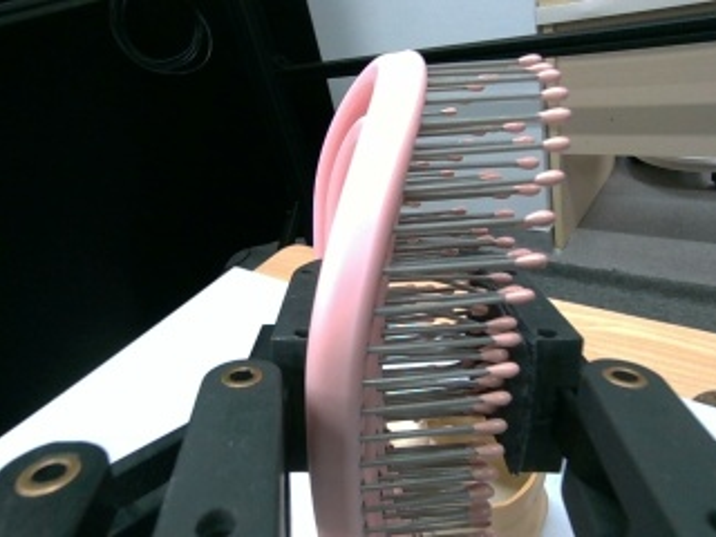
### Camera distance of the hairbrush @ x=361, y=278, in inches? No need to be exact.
3 in

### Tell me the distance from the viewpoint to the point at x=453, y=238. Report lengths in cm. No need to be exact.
9 cm

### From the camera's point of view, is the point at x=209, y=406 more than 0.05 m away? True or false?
true

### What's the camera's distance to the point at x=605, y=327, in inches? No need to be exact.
17 in

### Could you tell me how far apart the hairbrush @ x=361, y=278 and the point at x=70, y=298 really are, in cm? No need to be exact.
142 cm

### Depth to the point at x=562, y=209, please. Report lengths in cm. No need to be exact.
149 cm

